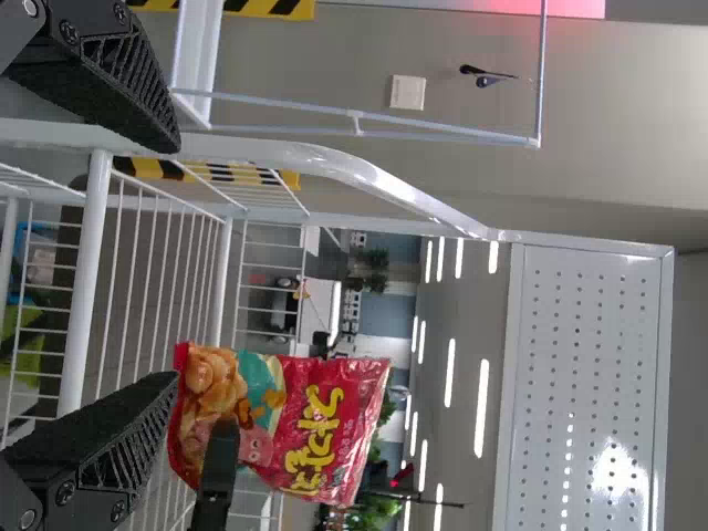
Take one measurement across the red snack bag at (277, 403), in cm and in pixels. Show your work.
Actual size: about 12.6 cm
Opposite edges: (271, 485), (282, 356)
Apparent size = sqrt((282 - 271)^2 + (485 - 356)^2) = 129 px
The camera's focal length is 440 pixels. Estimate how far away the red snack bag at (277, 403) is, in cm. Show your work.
Depth = focal length * actual size / apparent size = 440 * 12.6 / 129 = 43.0 cm
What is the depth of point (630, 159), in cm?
150.4
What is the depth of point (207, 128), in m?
1.509
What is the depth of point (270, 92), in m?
1.596
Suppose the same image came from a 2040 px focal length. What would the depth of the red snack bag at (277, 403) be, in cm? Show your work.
Depth = focal length * actual size / apparent size = 2040 * 12.6 / 129 = 199.3 cm
